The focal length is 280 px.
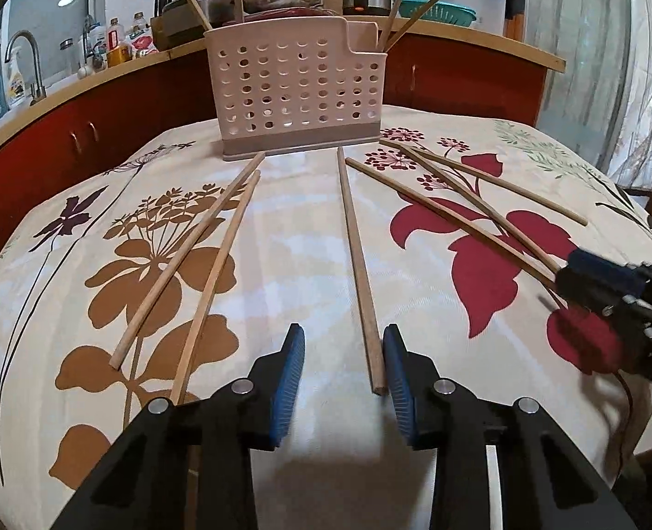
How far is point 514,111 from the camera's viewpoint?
51.5 centimetres

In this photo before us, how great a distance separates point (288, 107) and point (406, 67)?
472 mm

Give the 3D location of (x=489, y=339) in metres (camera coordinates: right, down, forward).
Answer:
(0.081, 0.038, 0.123)

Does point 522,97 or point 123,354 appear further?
point 522,97

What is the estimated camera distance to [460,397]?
6.8cm

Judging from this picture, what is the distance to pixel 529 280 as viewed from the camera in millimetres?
148

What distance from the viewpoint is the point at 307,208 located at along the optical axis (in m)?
0.208

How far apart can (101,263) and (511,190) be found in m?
0.371

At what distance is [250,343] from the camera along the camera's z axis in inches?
5.12

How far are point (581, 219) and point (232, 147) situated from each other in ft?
1.198

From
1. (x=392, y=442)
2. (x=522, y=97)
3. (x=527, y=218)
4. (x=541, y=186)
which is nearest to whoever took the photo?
(x=392, y=442)

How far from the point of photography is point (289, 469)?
0.289ft

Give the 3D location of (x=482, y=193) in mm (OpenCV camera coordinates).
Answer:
(140, -64, 223)

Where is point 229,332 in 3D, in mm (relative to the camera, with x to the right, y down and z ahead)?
(-49, 33, 135)

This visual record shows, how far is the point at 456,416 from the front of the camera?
6.1cm

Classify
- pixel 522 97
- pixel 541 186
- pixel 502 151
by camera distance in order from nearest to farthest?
pixel 541 186 < pixel 502 151 < pixel 522 97

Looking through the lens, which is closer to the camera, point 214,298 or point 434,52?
point 214,298

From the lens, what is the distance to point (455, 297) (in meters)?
0.144

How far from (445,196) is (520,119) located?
1.898 feet

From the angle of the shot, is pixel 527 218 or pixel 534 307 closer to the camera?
pixel 534 307

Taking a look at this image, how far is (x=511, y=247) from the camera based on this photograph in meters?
0.172

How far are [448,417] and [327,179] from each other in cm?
21.3

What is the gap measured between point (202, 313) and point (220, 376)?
0.127ft
